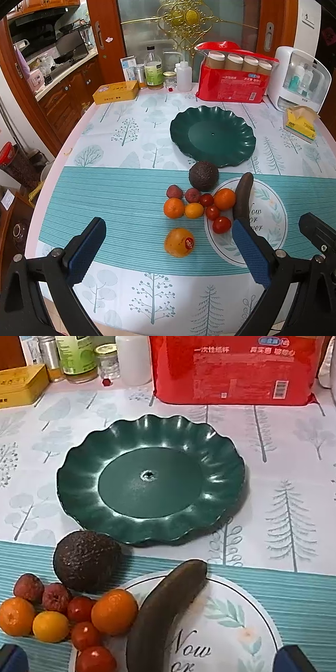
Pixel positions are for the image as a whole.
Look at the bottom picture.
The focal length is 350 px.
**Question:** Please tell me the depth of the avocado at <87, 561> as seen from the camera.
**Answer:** 32.4 centimetres.

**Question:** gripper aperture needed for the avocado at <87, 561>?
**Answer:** 6.8 centimetres.

